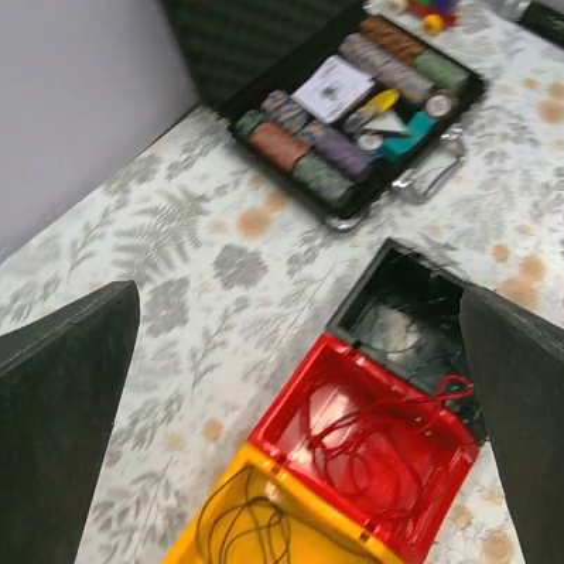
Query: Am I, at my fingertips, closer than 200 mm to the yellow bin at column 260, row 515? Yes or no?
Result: No
